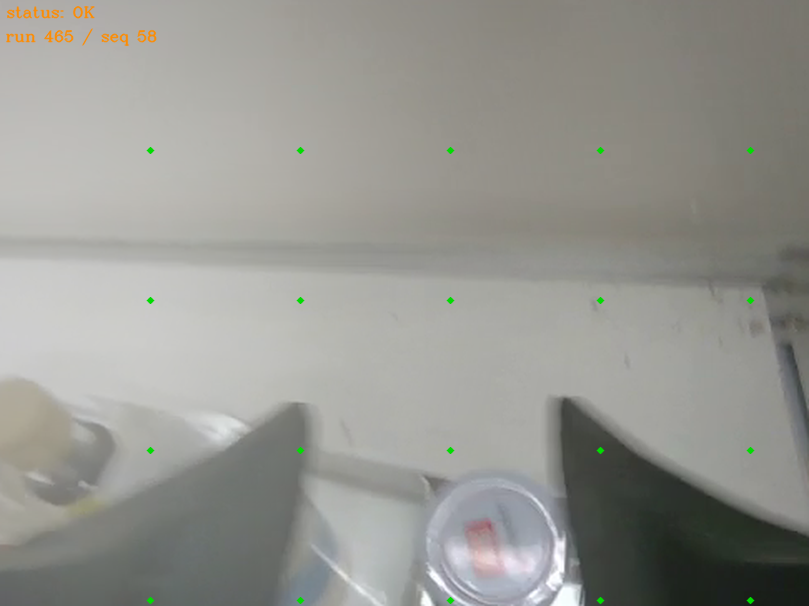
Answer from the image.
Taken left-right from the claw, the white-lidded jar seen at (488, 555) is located 0.7 in to the right.
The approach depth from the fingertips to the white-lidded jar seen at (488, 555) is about 0.5 in.
